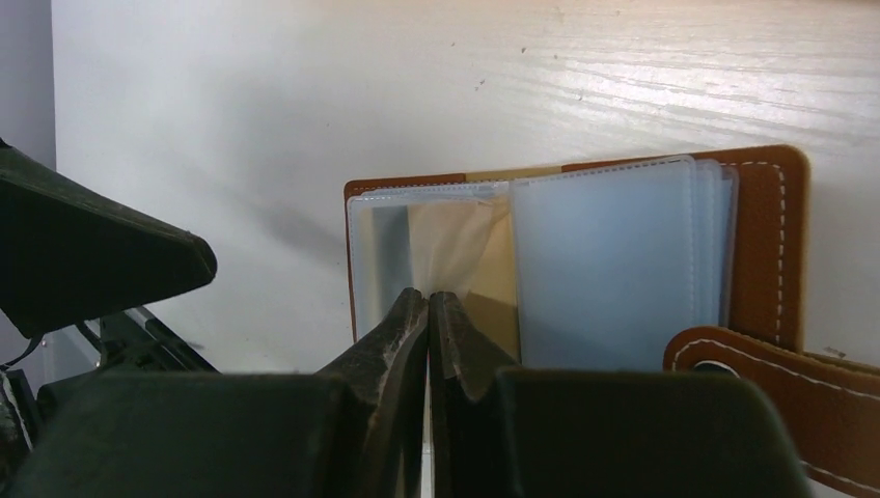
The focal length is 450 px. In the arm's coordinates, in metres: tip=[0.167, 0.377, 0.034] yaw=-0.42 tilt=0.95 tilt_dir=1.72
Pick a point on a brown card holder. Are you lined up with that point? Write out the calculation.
Brown card holder: pixel (820, 388)
Where the gripper would land, going straight down: (429, 301)
Gap right in the image ≈ 0.101 m
Gap up in the image ≈ -0.003 m
Image right, in the arm's axes = (cos(yaw), sin(yaw)) = (cos(-0.42), sin(-0.42)) = (0.913, -0.408)
Image up, in the arm's axes = (-sin(yaw), cos(yaw)) = (0.408, 0.913)
Move = gap right * image right + gap up * image up = 0.101 * (0.913, -0.408) + (-0.003) * (0.408, 0.913) = (0.091, -0.044) m
Goal = tip + move = (0.167, 0.377) + (0.091, -0.044) = (0.258, 0.333) m
Distance to move = sqrt(0.091^2 + (-0.044)^2) = 0.101 m
Lined up (within 0.02 m)? 0.101 >= 0.02, so no
